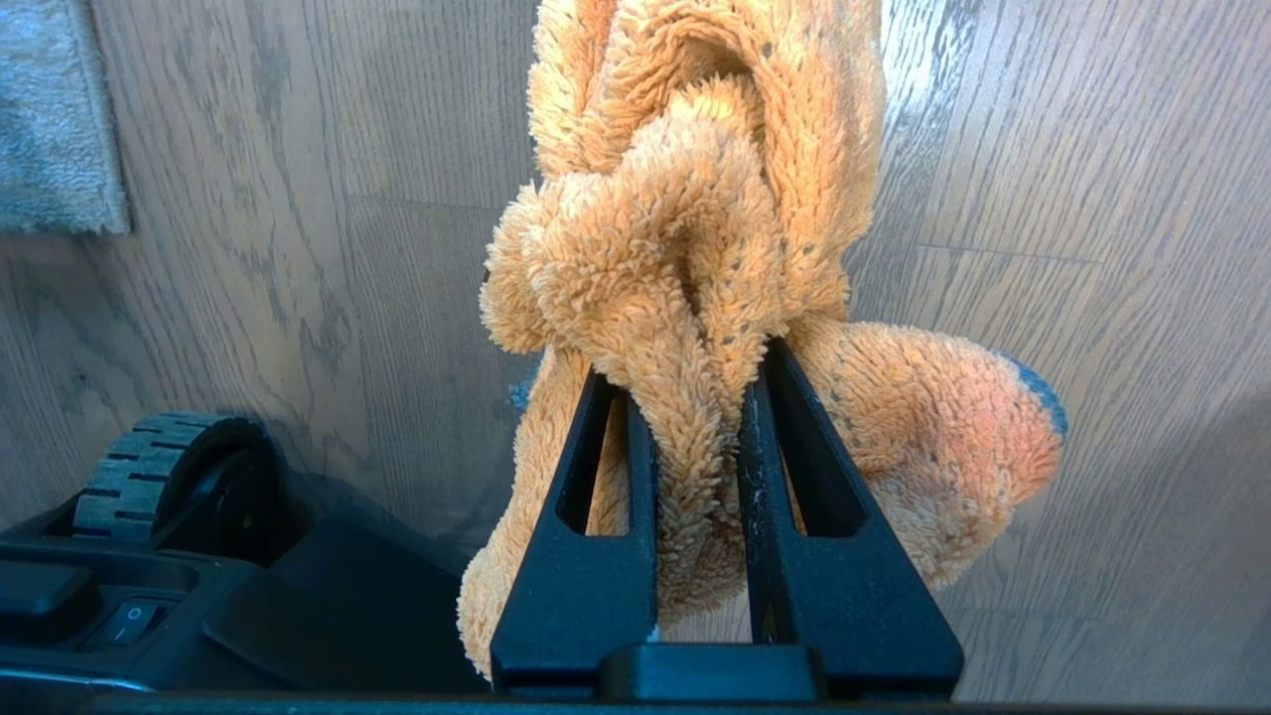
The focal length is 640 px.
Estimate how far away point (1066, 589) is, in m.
0.549
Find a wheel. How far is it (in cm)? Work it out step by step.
Position in the image: (156, 463)
Endpoints: (127, 433), (187, 504)
Size in pixels = √((187 − 127)² + (504 − 433)²) = 93 px
Actual size ≈ 6.0 cm
Depth = focal length × actual size ÷ size in pixels = 640 × 6.0 ÷ 93 = 41.3 cm
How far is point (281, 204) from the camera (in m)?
0.431
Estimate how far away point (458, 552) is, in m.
0.557
